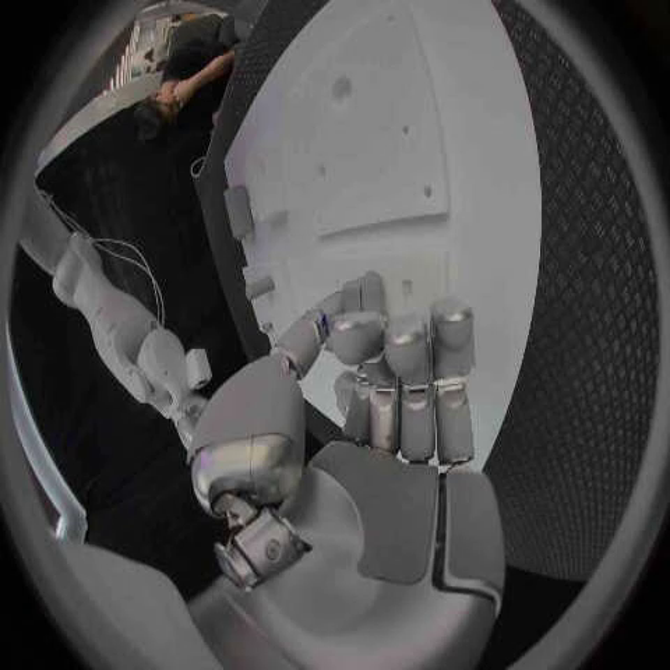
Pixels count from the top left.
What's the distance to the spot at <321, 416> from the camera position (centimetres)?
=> Approx. 34.1 centimetres
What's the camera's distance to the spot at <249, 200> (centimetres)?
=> Approx. 21.9 centimetres
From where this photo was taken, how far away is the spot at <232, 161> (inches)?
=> Approx. 8.7 inches
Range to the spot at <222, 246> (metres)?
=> Approx. 0.400 metres
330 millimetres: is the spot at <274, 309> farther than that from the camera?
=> No
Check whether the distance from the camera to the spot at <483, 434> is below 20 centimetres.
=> Yes
